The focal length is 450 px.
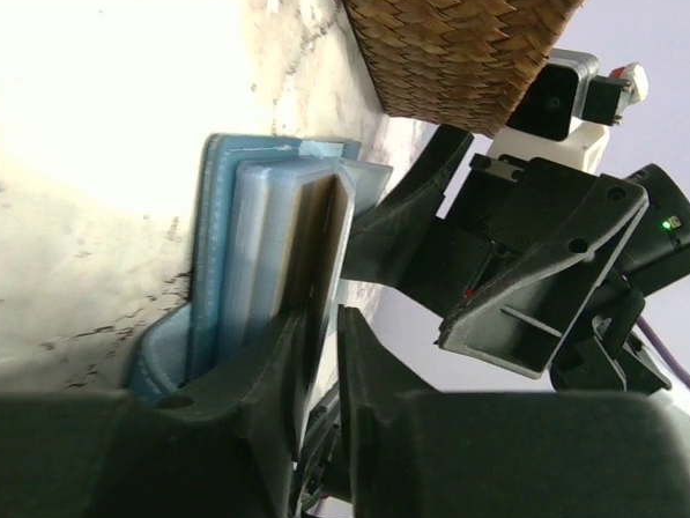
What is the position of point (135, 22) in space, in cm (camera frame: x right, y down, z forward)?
(-3.4, -3.8, 7.2)

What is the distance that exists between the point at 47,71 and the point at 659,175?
1.026 ft

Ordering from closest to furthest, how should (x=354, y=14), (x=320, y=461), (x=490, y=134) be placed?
1. (x=354, y=14)
2. (x=490, y=134)
3. (x=320, y=461)

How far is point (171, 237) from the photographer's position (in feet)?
0.326

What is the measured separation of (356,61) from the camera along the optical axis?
209mm

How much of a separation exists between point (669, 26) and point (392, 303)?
24.16 inches

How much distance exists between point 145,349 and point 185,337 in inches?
0.71

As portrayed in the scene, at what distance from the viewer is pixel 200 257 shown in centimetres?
11.1

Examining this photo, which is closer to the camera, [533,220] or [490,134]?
[533,220]

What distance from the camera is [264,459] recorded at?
0.258 feet

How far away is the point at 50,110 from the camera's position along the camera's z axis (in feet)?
0.203

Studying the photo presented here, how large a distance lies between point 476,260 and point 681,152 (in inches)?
25.37

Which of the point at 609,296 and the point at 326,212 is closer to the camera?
the point at 326,212

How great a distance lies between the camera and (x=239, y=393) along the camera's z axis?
78 millimetres

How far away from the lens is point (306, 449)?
374 millimetres

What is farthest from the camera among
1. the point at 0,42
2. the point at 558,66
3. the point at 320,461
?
the point at 320,461

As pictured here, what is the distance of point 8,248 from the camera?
0.201 feet

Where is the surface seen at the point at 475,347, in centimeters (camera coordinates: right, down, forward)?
(5.3, 3.6, 18.6)

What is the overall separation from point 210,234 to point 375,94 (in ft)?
0.617

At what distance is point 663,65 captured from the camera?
702mm

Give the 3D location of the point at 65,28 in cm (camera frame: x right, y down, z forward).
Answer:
(-3.8, -3.1, 6.1)

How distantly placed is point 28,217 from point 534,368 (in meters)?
0.204

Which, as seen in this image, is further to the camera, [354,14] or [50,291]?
[354,14]
